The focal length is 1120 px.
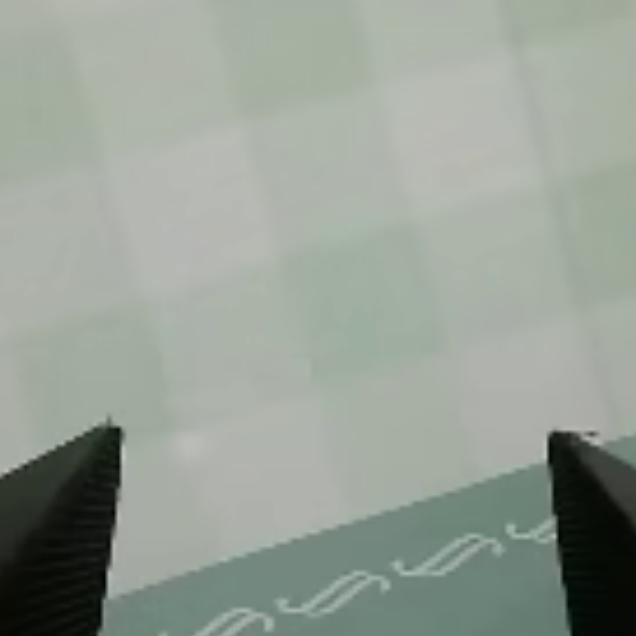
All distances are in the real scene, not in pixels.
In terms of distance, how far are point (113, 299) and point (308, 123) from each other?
0.240ft

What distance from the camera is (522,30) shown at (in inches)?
12.38

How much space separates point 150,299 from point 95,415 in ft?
0.117

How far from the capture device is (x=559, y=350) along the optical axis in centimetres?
32.2

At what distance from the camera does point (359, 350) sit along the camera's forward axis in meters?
0.317

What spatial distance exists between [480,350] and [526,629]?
3.24 inches

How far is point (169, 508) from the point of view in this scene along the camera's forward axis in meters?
0.315

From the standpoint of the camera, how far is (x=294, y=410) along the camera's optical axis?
317 mm

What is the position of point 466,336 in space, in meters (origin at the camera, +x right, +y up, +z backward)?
(0.043, -0.005, -0.319)

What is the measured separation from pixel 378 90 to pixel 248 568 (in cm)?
13.9

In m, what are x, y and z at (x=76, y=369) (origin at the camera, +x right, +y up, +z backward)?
(-0.067, -0.014, -0.310)

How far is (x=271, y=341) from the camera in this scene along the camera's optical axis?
31.5 centimetres

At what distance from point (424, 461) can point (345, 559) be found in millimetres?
36

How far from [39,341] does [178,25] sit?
95 millimetres

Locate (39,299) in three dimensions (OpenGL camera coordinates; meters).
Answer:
(-0.076, 0.005, -0.308)

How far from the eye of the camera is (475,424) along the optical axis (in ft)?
1.054

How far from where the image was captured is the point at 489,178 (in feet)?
1.039

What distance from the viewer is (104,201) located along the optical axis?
0.308 meters
